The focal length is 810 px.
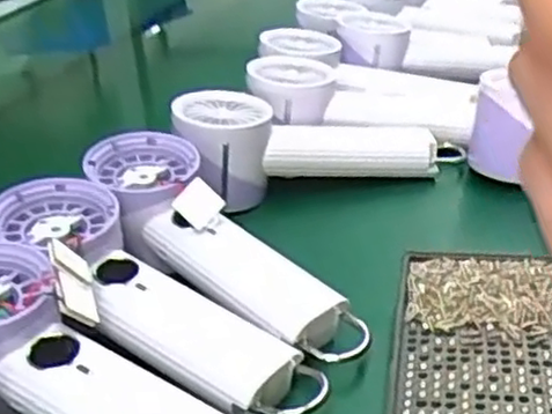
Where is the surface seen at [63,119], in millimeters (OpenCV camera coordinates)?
(-432, -177, 1684)

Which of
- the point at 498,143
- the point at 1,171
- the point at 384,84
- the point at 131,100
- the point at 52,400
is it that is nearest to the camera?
the point at 52,400

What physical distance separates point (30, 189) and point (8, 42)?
1.048 metres

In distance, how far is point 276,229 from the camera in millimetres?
519

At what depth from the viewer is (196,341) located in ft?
1.201

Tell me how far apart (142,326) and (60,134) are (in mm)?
1392

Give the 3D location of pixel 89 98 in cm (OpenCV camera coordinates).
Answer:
(-37.2, -21.6, 165.4)

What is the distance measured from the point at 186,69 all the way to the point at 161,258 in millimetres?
1580

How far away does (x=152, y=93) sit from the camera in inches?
75.06

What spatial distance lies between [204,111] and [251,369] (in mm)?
220

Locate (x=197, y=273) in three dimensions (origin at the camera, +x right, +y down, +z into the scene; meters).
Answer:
(-0.040, 0.034, 0.416)

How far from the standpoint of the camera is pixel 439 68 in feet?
2.227

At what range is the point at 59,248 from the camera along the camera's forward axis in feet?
1.221

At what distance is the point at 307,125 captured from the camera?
0.558 metres

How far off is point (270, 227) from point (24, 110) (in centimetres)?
115.4

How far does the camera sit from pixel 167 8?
66.31 inches

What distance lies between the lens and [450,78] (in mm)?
670

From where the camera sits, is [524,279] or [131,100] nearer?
[524,279]

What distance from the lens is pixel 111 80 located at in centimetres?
168.5

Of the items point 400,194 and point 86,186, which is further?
point 400,194

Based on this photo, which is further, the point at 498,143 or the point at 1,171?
the point at 1,171

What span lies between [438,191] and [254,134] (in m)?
0.132

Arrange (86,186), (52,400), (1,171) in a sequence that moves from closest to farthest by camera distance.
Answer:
1. (52,400)
2. (86,186)
3. (1,171)
